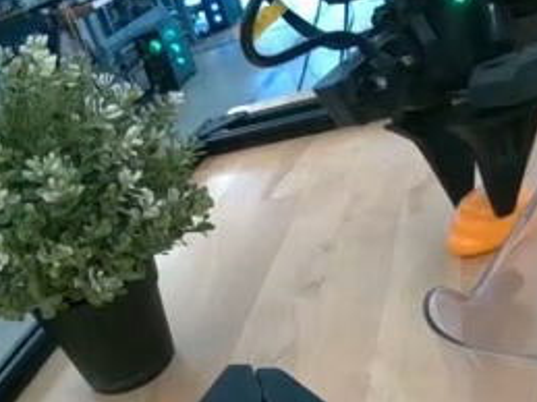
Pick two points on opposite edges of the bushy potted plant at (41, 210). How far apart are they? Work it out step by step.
Real size ≈ 14.1 cm
Edge pixels: (3, 318), (92, 71)
Size in pixels = √((92 − 3)² + (318 − 71)²) = 263 px
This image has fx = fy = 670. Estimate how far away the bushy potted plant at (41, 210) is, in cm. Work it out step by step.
Depth = focal length × real size / size in pixels = 670 × 14.1 / 263 = 35.9 cm
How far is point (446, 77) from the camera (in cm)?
39.0
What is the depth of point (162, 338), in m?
0.451
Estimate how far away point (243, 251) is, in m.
0.571
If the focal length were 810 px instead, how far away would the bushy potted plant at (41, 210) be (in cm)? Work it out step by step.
Depth = focal length × real size / size in pixels = 810 × 14.1 / 263 = 43.4 cm
